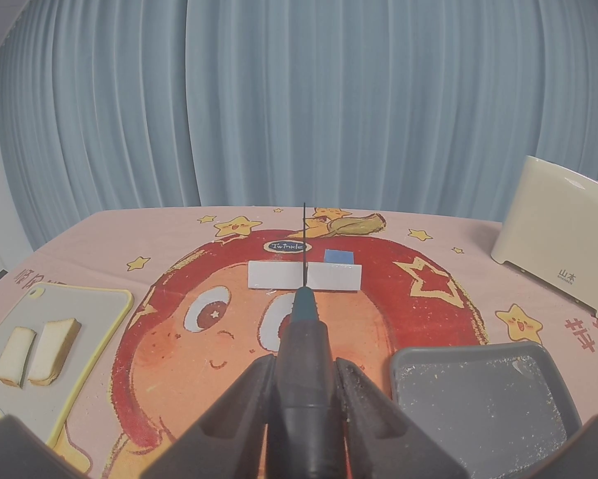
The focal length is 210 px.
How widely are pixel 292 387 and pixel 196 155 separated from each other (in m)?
1.00

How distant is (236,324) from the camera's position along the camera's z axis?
0.18m

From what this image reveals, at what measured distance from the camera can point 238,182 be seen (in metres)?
0.93

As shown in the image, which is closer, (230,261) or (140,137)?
(230,261)

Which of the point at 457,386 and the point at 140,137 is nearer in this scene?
the point at 457,386

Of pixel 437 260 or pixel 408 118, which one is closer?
pixel 437 260

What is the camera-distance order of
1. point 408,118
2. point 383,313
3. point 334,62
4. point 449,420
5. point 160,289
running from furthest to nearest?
point 408,118 → point 334,62 → point 160,289 → point 383,313 → point 449,420

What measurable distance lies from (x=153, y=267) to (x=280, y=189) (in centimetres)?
76.0

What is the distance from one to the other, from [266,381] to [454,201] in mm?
1100

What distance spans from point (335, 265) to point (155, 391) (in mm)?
191

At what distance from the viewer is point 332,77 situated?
703mm

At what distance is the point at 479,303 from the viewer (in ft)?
0.60

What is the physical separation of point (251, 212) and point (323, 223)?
151 mm

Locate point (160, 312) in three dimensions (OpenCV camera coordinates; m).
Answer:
(-0.141, 0.073, 0.189)

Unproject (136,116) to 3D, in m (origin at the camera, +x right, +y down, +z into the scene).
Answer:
(-0.829, -0.633, 0.852)

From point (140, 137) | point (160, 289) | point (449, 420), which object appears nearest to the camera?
point (449, 420)

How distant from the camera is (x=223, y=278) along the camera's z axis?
0.783 ft

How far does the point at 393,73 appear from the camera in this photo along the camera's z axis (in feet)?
2.10

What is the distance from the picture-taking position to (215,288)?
0.732 feet

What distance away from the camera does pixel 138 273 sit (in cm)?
24.8

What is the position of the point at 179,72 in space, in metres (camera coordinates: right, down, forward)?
(-0.519, -0.725, 0.720)

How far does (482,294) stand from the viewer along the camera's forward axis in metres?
0.19

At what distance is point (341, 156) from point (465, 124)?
0.56m
